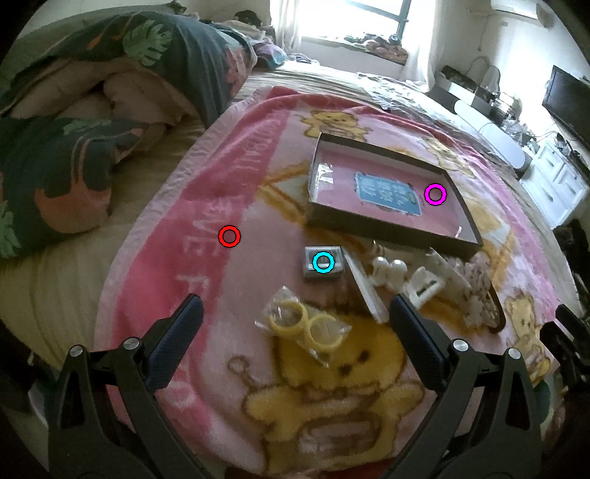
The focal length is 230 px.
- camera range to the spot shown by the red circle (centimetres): 28
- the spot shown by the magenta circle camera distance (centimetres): 41
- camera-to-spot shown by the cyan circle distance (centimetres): 24
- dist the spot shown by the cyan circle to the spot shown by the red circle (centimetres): 12
